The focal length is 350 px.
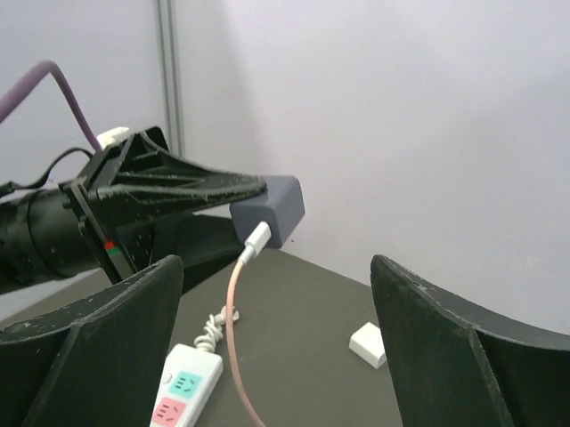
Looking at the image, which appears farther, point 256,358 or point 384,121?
point 384,121

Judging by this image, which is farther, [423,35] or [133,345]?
[423,35]

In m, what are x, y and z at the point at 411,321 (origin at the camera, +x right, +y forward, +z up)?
(0.038, 0.104, -0.031)

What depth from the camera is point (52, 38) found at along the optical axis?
583mm

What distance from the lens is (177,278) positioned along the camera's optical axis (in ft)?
0.463

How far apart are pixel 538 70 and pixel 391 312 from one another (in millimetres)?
509

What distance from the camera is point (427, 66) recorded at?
52.8 centimetres

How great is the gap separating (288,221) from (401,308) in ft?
0.293

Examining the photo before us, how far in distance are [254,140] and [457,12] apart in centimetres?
42.8

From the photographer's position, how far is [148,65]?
2.453 feet

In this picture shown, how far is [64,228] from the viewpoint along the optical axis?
198 millimetres

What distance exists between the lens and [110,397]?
8.6 centimetres

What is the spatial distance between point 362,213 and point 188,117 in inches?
18.65

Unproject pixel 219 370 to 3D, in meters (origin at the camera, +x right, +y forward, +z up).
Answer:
(-0.096, 0.511, -0.227)

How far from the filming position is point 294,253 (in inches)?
32.41

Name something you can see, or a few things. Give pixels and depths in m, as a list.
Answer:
- plug (272, 208): 0.175 m
- strip (183, 397): 0.455 m

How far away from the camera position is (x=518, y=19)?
1.496 ft

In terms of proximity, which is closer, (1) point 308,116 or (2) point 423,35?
(2) point 423,35
